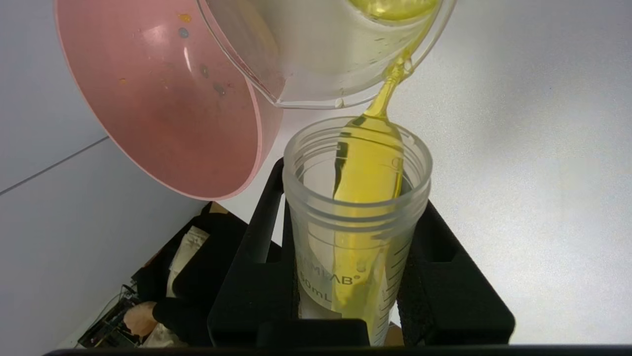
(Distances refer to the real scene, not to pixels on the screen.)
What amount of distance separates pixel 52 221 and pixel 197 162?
0.259 meters

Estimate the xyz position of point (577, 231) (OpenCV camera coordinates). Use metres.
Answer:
(0.169, 0.035, 0.201)

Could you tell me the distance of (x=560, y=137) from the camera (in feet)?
0.580

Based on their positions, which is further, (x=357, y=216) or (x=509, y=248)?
(x=509, y=248)

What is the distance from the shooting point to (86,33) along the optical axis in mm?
198

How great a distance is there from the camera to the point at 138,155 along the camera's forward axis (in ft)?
0.776

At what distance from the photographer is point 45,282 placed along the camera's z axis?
1.376 feet

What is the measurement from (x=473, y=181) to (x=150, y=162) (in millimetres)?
232

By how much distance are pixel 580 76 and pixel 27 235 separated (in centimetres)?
50.3

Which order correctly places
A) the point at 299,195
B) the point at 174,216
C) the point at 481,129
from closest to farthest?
the point at 299,195, the point at 481,129, the point at 174,216

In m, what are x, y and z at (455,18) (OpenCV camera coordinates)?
(0.076, -0.084, 0.168)

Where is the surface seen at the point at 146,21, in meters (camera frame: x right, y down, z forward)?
(-0.111, -0.104, 0.212)

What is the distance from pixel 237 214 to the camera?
363mm

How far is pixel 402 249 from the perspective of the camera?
84 millimetres

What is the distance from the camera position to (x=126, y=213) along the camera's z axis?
0.504 metres

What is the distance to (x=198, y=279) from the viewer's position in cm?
76.4

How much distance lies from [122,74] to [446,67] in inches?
8.62

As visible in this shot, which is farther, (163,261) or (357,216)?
(163,261)

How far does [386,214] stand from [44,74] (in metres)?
0.321

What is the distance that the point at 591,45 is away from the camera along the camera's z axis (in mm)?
150

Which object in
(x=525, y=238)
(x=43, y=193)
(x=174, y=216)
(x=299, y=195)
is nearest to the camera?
(x=299, y=195)

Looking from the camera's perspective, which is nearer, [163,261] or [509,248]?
[509,248]

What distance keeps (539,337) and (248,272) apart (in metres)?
0.304
